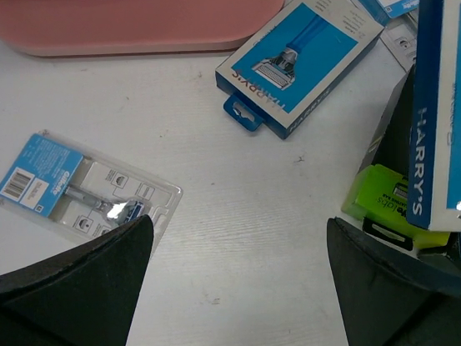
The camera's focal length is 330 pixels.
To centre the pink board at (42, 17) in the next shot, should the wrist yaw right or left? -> left
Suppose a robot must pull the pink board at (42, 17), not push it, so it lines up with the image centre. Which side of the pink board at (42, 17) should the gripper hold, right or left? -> right
